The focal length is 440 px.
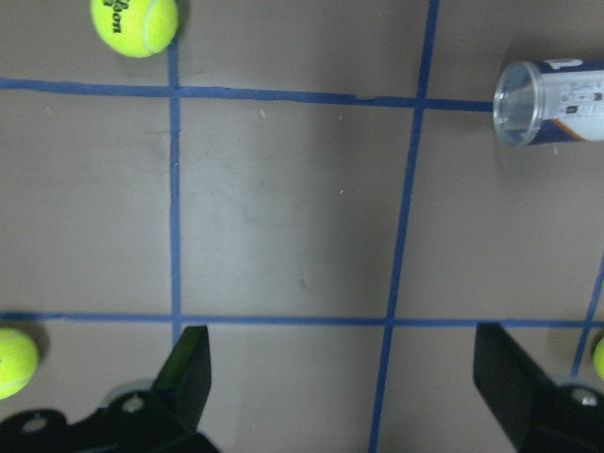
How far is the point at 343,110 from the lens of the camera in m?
0.433

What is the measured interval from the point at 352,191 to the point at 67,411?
1.357ft

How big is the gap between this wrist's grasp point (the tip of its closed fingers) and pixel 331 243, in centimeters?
31.3

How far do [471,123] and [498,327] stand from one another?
35.1cm

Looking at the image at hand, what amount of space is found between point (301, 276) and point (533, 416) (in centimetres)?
38.0

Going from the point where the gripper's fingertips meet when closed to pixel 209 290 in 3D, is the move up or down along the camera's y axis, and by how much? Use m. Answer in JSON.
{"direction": "down", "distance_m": 0.032}

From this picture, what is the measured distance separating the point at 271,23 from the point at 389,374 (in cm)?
40.3

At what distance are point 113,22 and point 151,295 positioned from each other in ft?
0.886

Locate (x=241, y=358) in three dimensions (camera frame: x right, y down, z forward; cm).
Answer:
(-7.8, 15.2, 50.4)

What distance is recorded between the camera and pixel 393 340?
20.09 inches

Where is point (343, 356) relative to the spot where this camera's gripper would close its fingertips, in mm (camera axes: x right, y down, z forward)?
(28, 114, 353)

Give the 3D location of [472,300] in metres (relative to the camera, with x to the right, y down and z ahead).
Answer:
(0.185, 0.086, 0.502)

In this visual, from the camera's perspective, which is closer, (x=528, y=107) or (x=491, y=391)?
(x=491, y=391)

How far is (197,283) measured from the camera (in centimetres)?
47.5

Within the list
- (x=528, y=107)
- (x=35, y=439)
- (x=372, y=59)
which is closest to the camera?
(x=35, y=439)

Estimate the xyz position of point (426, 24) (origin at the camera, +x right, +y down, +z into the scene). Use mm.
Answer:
(109, -189, 415)

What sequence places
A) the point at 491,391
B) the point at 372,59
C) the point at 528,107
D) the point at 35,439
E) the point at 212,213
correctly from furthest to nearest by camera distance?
the point at 212,213 > the point at 372,59 > the point at 528,107 > the point at 491,391 > the point at 35,439

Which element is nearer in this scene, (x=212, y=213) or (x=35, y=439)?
(x=35, y=439)

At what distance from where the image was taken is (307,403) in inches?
20.77

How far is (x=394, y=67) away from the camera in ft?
1.391

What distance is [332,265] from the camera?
479 millimetres

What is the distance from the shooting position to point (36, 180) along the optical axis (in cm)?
43.3

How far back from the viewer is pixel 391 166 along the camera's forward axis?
0.452m

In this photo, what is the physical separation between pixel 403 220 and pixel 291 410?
0.264 meters

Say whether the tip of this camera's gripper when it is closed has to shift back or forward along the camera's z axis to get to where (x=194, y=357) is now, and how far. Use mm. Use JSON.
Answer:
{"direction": "back", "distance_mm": 33}

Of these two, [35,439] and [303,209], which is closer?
[35,439]

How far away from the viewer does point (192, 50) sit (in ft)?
1.340
